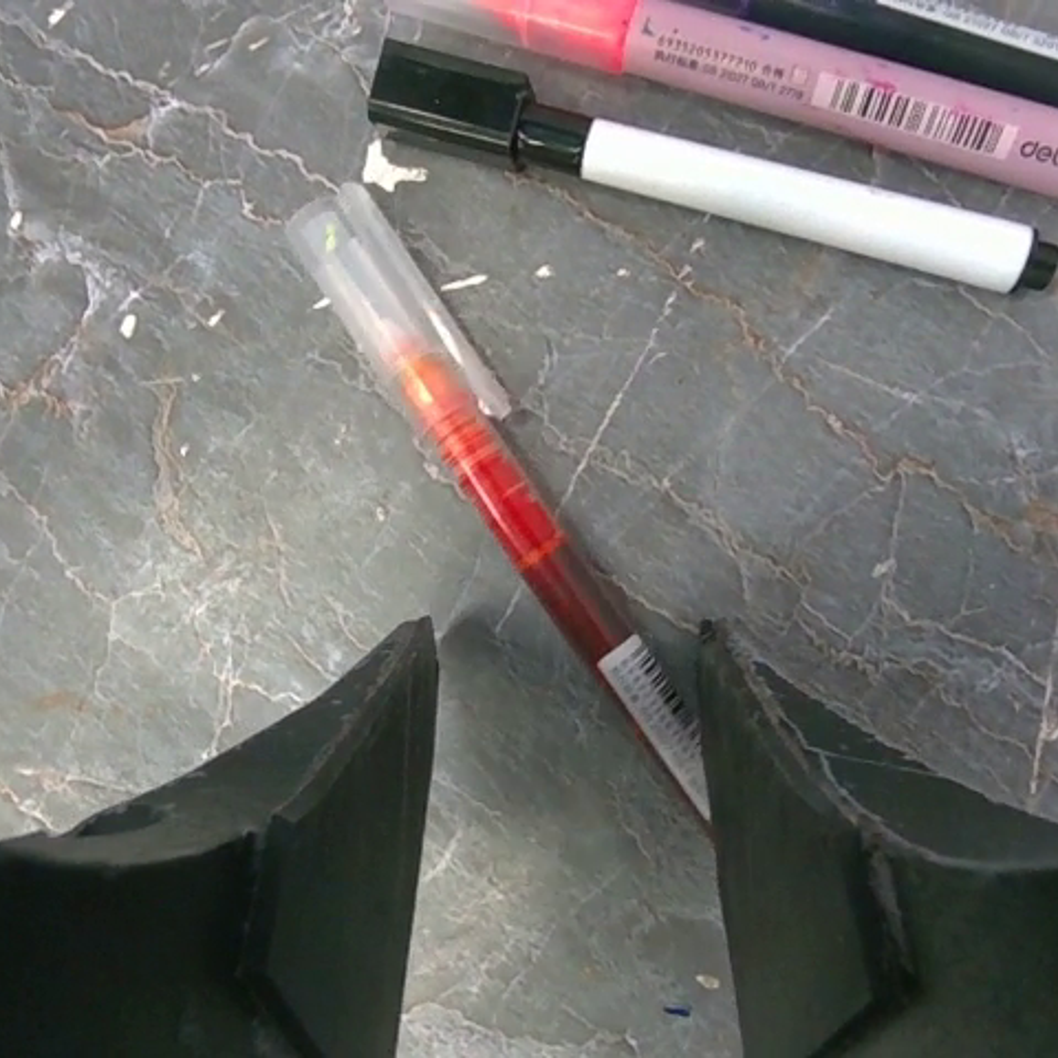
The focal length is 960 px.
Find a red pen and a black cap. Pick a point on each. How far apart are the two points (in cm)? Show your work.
Red pen: at (422, 358), depth ≈ 15.0 cm
Black cap: at (461, 109), depth ≈ 14.0 cm
Offset in the image plane ≈ 3.6 cm
Depth offset = 15.0 − 14.0 = 1.0 cm
Straight-line distance = √(offset in the image plane² + depth offset²) = √(3.6² + 1.0²) = 3.7 cm
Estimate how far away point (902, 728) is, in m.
0.15
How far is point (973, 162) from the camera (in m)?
0.14
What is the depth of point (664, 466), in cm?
15.3
